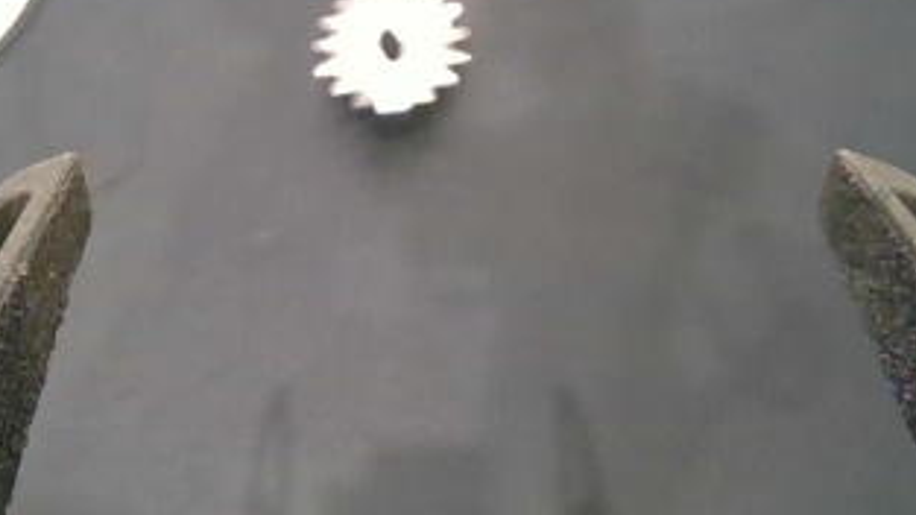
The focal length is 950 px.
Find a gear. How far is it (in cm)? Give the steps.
Location: (390, 45)
Opposite edges: (317, 48), (455, 48)
Apparent size = 455 - 317 = 138 px
Real size ≈ 5.1 cm
Distance = focal length · real size / apparent size = 950 · 5.1 / 138 = 35.1 cm
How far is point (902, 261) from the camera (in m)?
0.106
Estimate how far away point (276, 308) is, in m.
0.360
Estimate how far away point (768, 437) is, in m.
0.343
